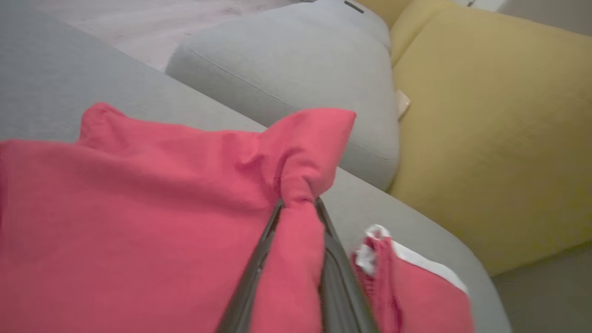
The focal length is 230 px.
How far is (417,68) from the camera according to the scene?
0.899 metres

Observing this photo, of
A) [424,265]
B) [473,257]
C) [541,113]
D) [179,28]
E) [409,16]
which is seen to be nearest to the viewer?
[424,265]

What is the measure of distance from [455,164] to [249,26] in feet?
2.002

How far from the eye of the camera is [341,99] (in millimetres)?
532

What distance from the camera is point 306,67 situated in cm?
55.5

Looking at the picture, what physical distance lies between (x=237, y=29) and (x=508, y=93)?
595mm

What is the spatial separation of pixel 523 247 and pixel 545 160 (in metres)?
0.196

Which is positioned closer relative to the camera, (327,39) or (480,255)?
(480,255)

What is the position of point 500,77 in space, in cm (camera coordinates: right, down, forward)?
(37.9, -19.9, 40.6)

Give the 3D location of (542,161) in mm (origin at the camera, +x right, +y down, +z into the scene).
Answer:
(368, -36, 324)

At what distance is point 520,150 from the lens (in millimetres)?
334

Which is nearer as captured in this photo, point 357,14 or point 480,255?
point 480,255

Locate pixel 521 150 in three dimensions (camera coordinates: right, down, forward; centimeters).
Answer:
(34.2, -5.3, 33.3)

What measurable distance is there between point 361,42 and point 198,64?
2.971 feet

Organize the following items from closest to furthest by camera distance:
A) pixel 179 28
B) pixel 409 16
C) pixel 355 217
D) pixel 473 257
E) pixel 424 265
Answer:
pixel 424 265 < pixel 355 217 < pixel 473 257 < pixel 179 28 < pixel 409 16

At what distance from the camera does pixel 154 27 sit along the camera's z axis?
1106mm

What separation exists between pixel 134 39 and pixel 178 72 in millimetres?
816

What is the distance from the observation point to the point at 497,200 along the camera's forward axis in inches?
15.08

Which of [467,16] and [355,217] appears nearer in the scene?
[355,217]

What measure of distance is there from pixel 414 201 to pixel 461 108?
215 mm

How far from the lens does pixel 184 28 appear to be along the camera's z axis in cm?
121.6

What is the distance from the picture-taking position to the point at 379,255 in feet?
0.606

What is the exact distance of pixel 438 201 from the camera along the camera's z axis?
440 millimetres
